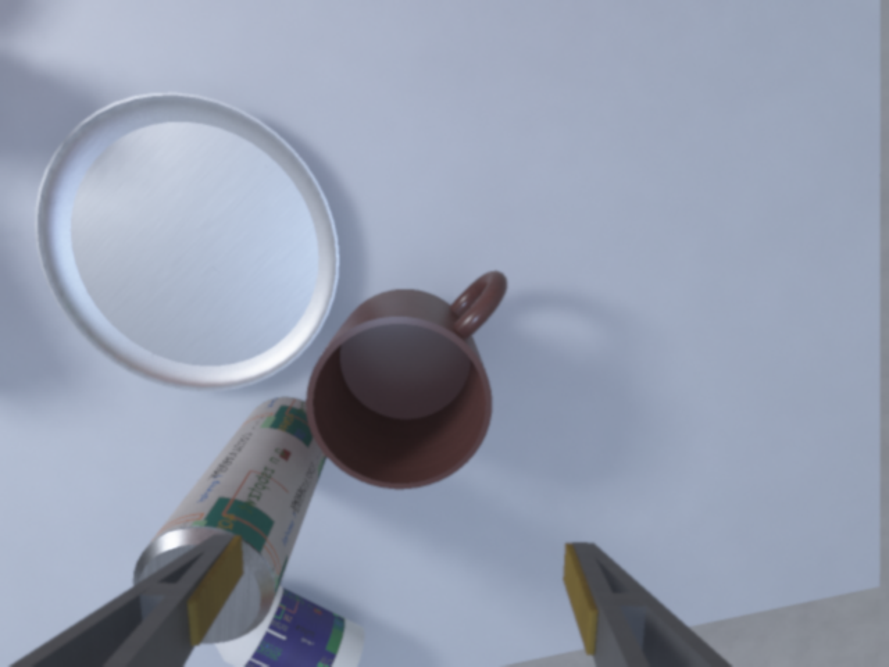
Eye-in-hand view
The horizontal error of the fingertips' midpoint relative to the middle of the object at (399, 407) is 20 mm.
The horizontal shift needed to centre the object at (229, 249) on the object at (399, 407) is 132 mm.
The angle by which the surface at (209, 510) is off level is 90 deg.
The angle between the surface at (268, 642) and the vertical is 59 deg.
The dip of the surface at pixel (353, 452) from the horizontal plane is 90 deg.
